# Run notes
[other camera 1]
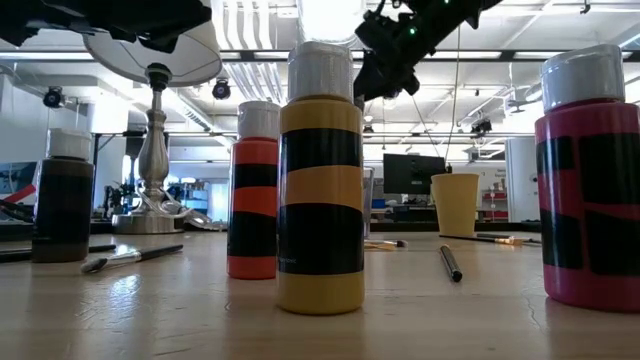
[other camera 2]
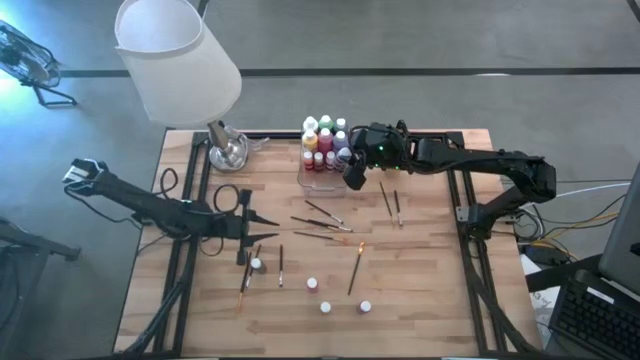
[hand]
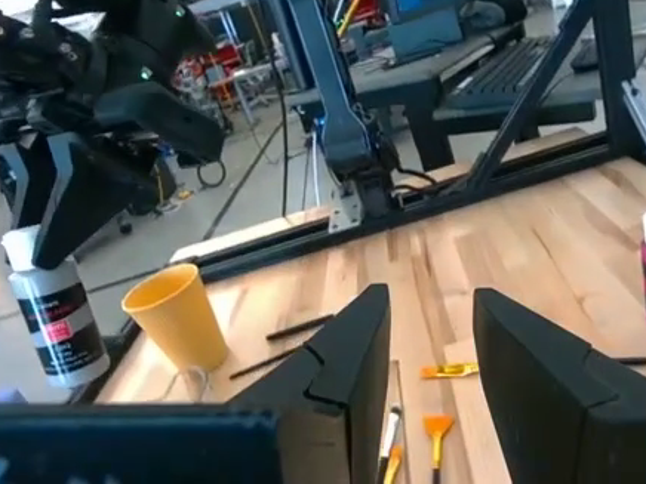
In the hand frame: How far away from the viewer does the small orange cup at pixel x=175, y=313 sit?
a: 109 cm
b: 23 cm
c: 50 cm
c
